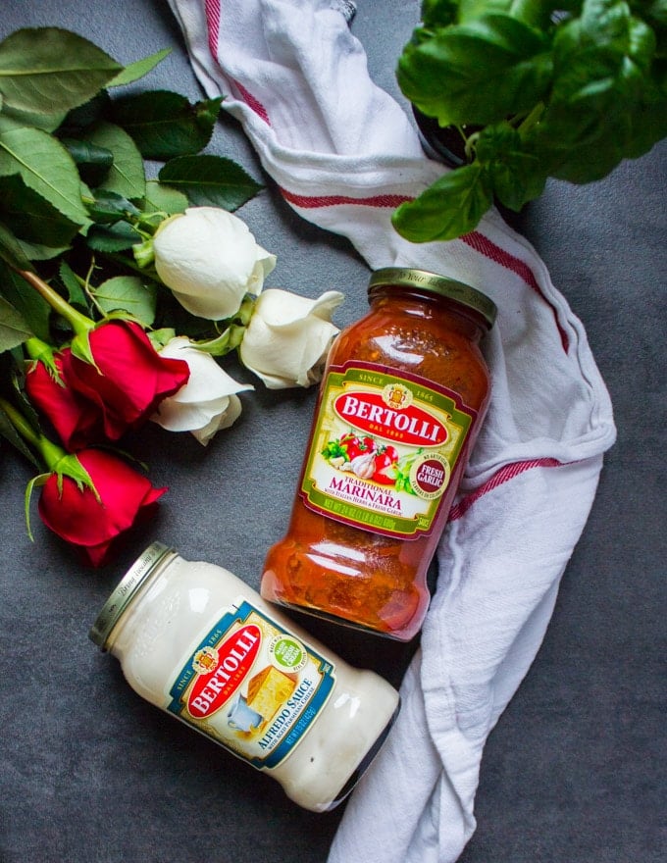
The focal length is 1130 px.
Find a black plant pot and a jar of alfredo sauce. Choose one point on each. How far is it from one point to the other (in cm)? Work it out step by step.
Black plant pot: pixel (454, 152), depth ≈ 55.6 cm
Jar of alfredo sauce: pixel (246, 675), depth ≈ 53.9 cm
Gap in the image plane ≈ 27.3 cm
Depth gap = 55.6 − 53.9 = 1.7 cm
Straight-line distance = √(gap in the image plane² + depth gap²) = √(27.3² + 1.7²) = 27.4 cm
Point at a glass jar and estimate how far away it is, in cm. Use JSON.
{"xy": [384, 456], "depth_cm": 52.9}
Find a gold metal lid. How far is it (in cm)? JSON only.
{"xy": [436, 287], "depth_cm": 52.3}
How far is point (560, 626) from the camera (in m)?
0.61
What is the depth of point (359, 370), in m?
0.53
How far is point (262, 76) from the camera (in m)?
0.58
